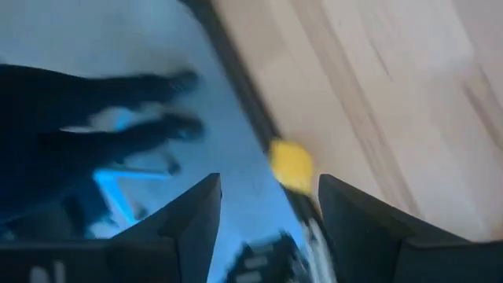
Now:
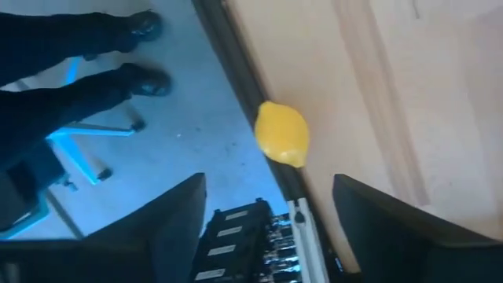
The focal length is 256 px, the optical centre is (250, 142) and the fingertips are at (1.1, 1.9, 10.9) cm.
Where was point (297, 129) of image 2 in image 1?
[303, 160]
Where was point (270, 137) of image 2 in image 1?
[282, 167]
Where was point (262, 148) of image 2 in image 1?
[276, 176]
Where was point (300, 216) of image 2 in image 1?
[312, 235]
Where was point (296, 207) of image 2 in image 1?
[308, 227]
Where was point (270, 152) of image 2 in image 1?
[282, 178]
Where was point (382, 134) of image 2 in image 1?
[376, 167]
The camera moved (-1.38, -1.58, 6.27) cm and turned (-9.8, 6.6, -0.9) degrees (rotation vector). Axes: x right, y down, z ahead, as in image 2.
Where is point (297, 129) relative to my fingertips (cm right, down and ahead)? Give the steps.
In image 1: (303, 160)
Lens distortion: small
Without the rotation = (303, 160) rotated by (9.8, -6.6, 0.9) degrees = (273, 117)
Parallax in x = 273 - 297 = -24 px
Pixels from centre = 273 - 250 = 23 px
Depth = (focal length × move right - pixels from centre × move ahead) / parallax = (256 × (-1.38) - 23 × 6.27) / (-24) = (-353.28 - 144.21) / (-24) = -497.49 / (-24) = 20.7 cm
Right of the camera = (x - centre x) × depth / focal length = (297 - 250) × 20.7 / 256 = 3.8 cm
Down from the camera = (y - centre y) × depth / focal length = (129 - 142) × 20.7 / 256 = -1.1 cm
Offset = (right, down, depth) - fingertips = (3.8, -1.1, 20.7) - (1.1, 1.9, 10.9) = (2.7, -3.0, 9.8) cm
Would closing now pinch that exact spot? no
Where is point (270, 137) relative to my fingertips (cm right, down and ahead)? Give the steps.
In image 1: (282, 167)
Lens distortion: small
Without the rotation = (282, 167) rotated by (9.8, -6.6, 0.9) degrees = (252, 123)
Parallax in x = 252 - 270 = -18 px
Pixels from centre = 252 - 250 = 2 px
Depth = (focal length × move right - pixels from centre × move ahead) / parallax = (256 × (-1.38) - 2 × 6.27) / (-18) = (-353.28 - 12.54) / (-18) = -365.82 / (-18) = 20.3 cm
Right of the camera = (x - centre x) × depth / focal length = (270 - 250) × 20.3 / 256 = 1.6 cm
Down from the camera = (y - centre y) × depth / focal length = (137 - 142) × 20.3 / 256 = -0.4 cm
Offset = (right, down, depth) - fingertips = (1.6, -0.4, 20.3) - (1.1, 1.9, 10.9) = (0.5, -2.3, 9.4) cm
Would closing now pinch that exact spot? no
